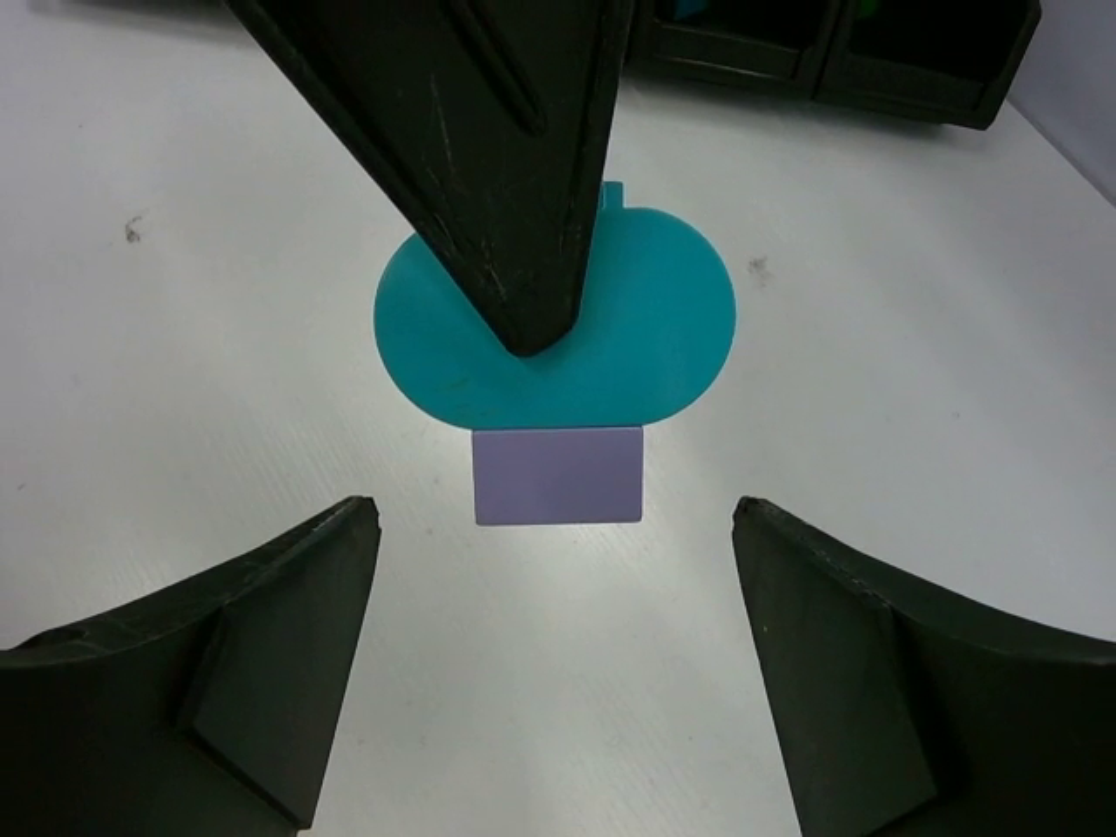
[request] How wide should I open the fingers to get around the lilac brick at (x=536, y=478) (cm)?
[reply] 1.7 cm
